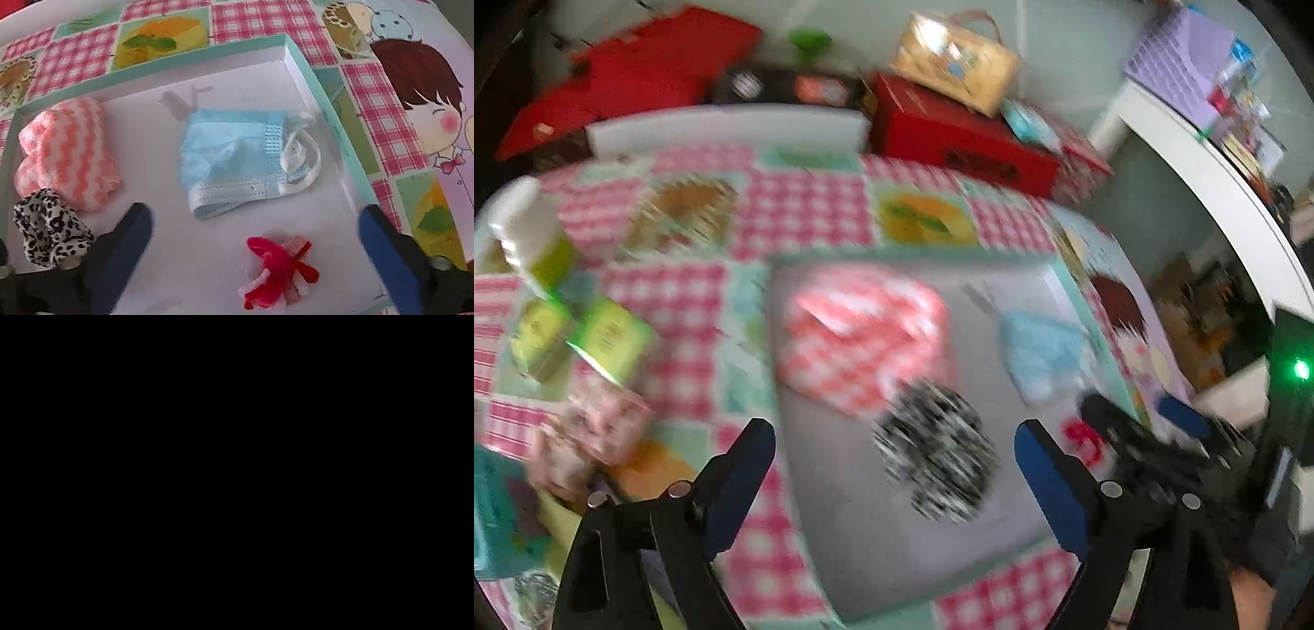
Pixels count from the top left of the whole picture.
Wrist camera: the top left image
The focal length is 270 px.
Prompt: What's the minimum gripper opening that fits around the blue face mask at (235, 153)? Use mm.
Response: About 66mm across.

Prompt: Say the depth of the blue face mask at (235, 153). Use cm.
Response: Estimated at 17.7cm.

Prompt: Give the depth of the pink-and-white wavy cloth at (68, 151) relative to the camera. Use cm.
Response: Maybe 15.5cm.

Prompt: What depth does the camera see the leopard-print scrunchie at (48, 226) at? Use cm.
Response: I'd estimate 13.0cm.

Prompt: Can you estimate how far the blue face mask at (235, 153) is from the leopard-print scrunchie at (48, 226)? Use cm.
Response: Close to 13.6cm.

